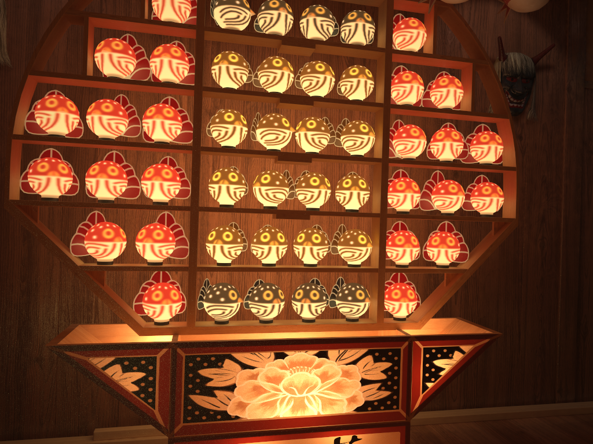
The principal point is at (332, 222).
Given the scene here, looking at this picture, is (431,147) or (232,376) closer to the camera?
(232,376)

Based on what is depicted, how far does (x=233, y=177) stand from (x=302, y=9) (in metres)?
1.17

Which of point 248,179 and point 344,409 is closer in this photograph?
point 344,409

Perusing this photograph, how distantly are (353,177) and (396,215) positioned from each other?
9.2 inches

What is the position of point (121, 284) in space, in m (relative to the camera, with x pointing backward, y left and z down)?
(-2.39, 0.98, 0.29)

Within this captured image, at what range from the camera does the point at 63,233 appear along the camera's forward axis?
2.33 m

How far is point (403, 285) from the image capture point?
6.90 feet

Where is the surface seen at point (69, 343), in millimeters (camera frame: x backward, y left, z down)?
(-1738, 893, 412)

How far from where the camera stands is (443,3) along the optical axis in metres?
2.11

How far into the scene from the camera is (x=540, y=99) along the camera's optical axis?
294 cm

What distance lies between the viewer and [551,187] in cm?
297

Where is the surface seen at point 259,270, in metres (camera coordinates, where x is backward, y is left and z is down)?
(-1.92, 0.28, 0.18)

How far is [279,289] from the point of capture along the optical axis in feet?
6.48

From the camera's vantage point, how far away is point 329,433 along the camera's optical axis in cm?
187

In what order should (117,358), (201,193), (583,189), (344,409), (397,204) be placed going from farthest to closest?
(583,189), (201,193), (397,204), (344,409), (117,358)

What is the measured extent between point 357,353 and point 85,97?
5.50 feet

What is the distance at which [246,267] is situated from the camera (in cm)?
191

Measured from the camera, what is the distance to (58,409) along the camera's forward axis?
2.33m

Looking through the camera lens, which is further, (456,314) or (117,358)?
(456,314)

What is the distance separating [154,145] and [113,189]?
21cm

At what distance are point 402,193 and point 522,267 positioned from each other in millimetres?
1238

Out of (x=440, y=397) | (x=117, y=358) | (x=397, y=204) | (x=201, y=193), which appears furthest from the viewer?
(x=440, y=397)

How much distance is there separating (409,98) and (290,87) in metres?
0.75
